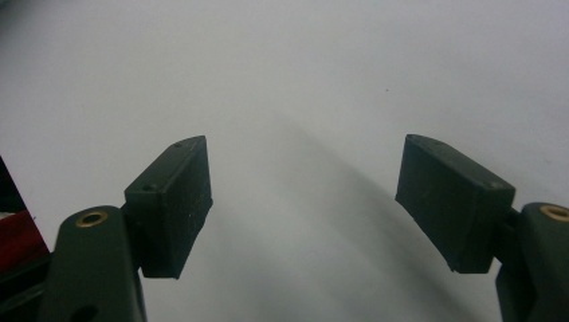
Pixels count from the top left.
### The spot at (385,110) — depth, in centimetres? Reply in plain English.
The spot at (385,110) sits 14.5 cm from the camera.

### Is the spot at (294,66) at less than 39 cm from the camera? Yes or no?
yes

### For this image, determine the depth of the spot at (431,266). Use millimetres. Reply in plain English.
The spot at (431,266) sits 114 mm from the camera.

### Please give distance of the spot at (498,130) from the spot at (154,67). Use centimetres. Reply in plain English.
The spot at (498,130) and the spot at (154,67) are 20.9 cm apart.

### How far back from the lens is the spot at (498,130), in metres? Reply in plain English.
The z-distance from the camera to the spot at (498,130) is 0.127 m.

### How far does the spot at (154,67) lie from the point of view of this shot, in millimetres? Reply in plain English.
The camera is separated from the spot at (154,67) by 207 mm.

